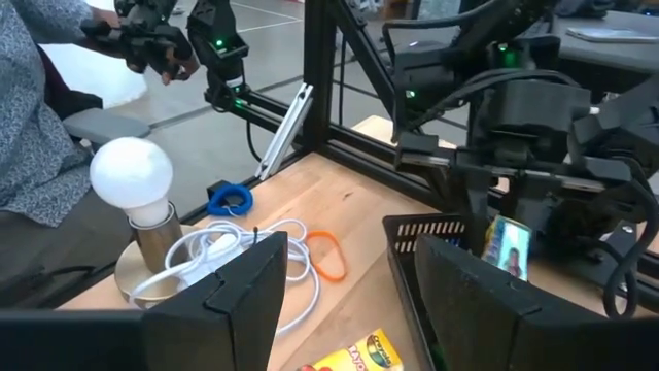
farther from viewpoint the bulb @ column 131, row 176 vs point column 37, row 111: point column 37, row 111
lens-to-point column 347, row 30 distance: 403 mm
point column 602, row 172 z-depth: 255 mm
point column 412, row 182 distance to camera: 458 mm
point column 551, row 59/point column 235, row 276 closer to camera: point column 235, row 276
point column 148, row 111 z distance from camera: 2403 mm
